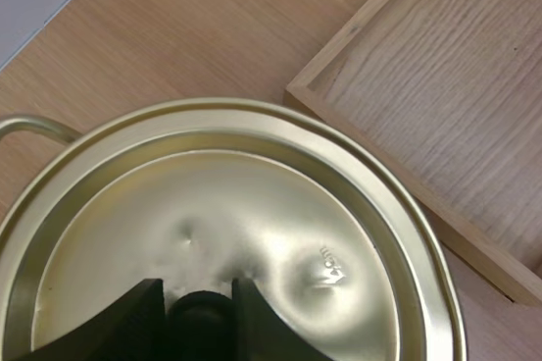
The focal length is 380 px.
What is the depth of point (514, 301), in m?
0.193
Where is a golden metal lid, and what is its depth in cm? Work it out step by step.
Location: (200, 193)
Edges: (3, 222), (451, 283)
Apparent span = sqrt((451 - 3)**2 + (283 - 222)**2) = 452 px
Actual span ~ 16.1 cm
Distance = focal length * actual span / apparent span = 380 * 16.1 / 452 = 13.5 cm
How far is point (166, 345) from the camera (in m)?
0.117
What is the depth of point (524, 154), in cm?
19.6
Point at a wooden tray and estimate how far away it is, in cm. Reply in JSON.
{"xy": [433, 73], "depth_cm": 20.5}
